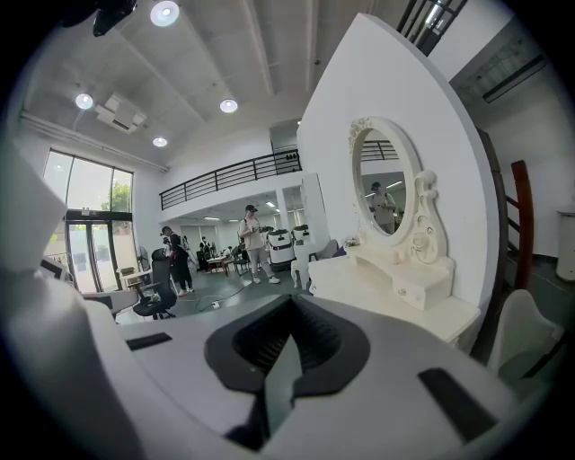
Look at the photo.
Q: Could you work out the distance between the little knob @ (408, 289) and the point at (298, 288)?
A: approx 2.0 metres
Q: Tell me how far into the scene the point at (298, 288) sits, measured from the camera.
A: It's 2.2 metres away.
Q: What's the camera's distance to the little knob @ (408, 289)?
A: Roughly 0.3 metres from the viewpoint.
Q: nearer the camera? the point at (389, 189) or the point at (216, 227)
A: That would be the point at (389, 189).
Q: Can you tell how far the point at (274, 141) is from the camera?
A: Approximately 4.4 metres.
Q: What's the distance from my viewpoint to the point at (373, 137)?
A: Approximately 0.5 metres.
